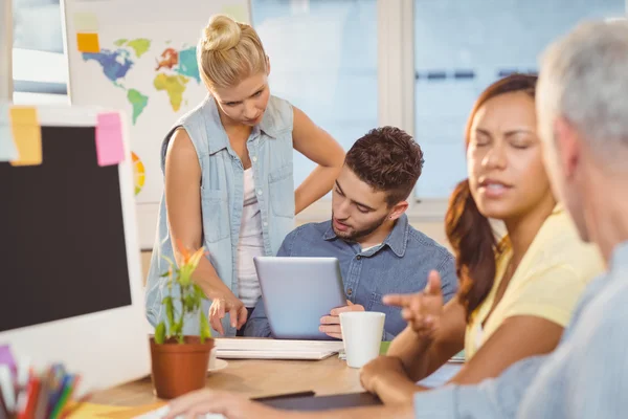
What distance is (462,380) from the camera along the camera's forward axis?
1.21 m

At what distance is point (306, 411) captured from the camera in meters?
1.21

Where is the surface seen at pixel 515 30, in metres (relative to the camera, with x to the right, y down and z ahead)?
(0.89, -0.79, 3.76)

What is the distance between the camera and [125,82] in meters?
3.86

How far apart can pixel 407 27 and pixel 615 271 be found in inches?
127

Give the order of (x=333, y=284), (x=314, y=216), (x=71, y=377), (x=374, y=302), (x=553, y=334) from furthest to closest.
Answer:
(x=314, y=216), (x=374, y=302), (x=333, y=284), (x=553, y=334), (x=71, y=377)

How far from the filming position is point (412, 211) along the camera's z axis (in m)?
3.87

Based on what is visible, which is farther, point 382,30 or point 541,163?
point 382,30

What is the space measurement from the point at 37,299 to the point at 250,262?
1.38 meters

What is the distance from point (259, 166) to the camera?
8.50 ft

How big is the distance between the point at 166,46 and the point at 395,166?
1.81 m

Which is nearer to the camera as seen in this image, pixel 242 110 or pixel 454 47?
pixel 242 110

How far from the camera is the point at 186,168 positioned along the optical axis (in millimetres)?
2477

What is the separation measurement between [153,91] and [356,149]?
68.0 inches

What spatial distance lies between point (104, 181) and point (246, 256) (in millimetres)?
1270

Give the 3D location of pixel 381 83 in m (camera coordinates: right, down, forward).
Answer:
(0.31, -0.57, 3.85)

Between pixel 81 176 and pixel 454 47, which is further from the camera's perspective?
pixel 454 47

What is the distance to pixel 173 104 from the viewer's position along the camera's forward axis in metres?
3.84

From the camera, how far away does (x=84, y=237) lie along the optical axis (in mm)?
1307

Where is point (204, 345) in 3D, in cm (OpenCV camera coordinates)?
(-18, 22, 140)

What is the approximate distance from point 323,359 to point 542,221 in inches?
25.7

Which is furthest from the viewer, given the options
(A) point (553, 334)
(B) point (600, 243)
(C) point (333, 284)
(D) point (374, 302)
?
(D) point (374, 302)

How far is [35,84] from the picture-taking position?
12.7 feet
